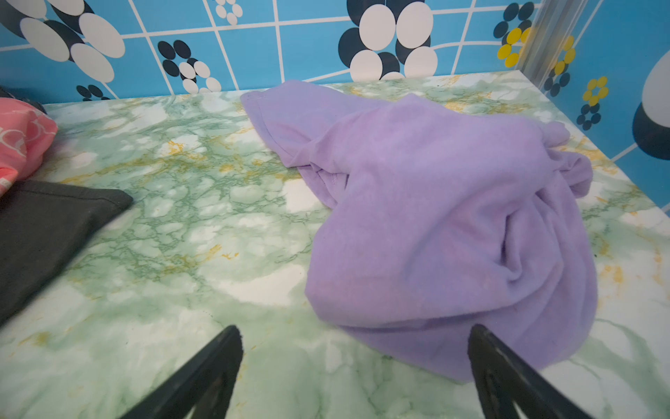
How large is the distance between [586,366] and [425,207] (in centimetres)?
13.6

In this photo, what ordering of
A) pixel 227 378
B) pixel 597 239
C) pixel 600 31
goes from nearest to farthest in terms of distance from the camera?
pixel 227 378 → pixel 597 239 → pixel 600 31

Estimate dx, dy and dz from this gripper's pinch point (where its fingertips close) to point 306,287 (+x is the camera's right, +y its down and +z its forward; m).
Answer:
(-0.023, -0.008, 0.030)

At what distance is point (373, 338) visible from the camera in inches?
5.65

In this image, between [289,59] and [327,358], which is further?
[289,59]

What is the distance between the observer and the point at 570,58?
1.093 feet

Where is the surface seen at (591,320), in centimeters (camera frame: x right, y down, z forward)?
(14.5, 6.7, 14.2)

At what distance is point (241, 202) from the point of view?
22.8 centimetres

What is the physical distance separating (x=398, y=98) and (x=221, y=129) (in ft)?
0.794

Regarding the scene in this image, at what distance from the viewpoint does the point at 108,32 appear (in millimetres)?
361

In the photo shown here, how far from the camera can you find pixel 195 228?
21.3 centimetres

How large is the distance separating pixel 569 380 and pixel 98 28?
0.654m

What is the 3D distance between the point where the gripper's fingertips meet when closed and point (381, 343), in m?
0.059

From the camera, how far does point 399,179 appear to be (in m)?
0.113

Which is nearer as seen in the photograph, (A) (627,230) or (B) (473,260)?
(B) (473,260)

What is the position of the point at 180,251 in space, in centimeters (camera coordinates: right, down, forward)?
(-14.7, 3.9, 19.9)

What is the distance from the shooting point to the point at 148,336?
16.0 centimetres

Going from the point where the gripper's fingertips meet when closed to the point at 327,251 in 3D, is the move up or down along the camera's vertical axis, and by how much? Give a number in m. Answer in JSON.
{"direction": "up", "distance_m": 0.027}

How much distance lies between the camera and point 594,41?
300mm

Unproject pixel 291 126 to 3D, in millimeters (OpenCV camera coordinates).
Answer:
(-70, -82, 267)

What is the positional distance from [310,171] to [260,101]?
16.6 cm

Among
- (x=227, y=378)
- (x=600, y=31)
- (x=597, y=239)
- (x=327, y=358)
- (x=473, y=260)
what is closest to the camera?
(x=227, y=378)

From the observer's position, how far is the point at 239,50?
0.377m

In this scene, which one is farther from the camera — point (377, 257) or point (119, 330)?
point (119, 330)

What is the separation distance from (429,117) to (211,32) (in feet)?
1.302

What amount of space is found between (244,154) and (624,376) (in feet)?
1.133

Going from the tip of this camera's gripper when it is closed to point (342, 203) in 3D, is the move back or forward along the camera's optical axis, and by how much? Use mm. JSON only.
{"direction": "forward", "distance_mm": 31}
